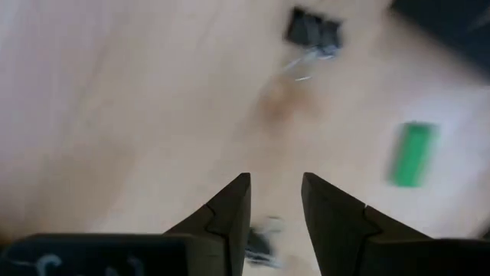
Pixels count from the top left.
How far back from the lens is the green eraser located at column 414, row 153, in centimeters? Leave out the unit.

19.3

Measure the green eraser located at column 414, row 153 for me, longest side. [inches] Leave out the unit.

2.1

